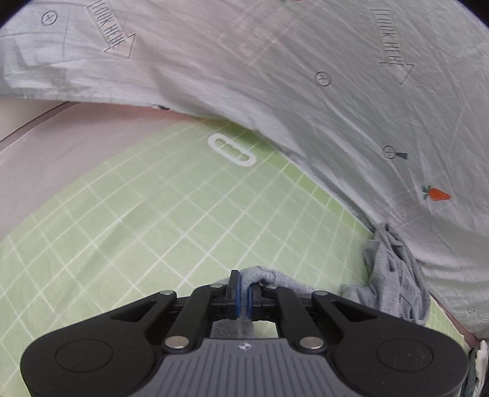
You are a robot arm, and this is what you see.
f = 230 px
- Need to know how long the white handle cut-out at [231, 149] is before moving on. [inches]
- 4.1 inches
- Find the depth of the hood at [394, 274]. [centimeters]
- 33.5 centimeters
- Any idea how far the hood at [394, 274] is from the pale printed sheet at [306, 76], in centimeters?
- 39.2 centimeters
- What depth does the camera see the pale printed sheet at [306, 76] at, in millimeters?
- 343 millimeters
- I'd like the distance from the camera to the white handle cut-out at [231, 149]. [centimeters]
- 41.2 centimeters
